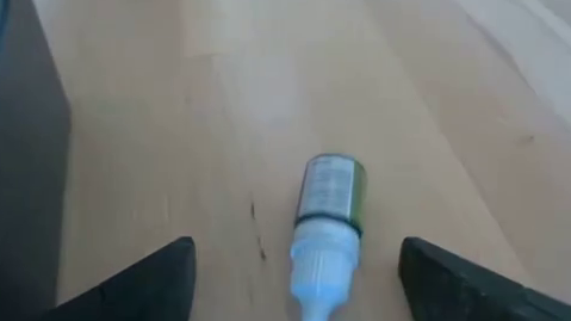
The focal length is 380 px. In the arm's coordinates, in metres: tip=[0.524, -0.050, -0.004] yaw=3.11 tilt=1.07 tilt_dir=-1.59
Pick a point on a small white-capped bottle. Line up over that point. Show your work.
Small white-capped bottle: at (328, 221)
Where the gripper would land: (304, 260)
Offset right in the image ~ 0.005 m
Offset up in the image ~ 0.003 m
Image right, in the arm's axes = (cos(yaw), sin(yaw)) = (cos(3.11), sin(3.11)) = (-1.000, 0.032)
Image up, in the arm's axes = (-sin(yaw), cos(yaw)) = (-0.032, -1.000)
Move = offset right * image right + offset up * image up = 0.005 * (-1.000, 0.032) + 0.003 * (-0.032, -1.000) = (-0.005, -0.003) m
Goal = tip + move = (0.524, -0.050) + (-0.005, -0.003) = (0.519, -0.053) m
Length of the move = sqrt((-0.005)**2 + (-0.003)**2) = 0.006 m
Lined up already (within 0.02 m)? 0.006 < 0.02, so yes
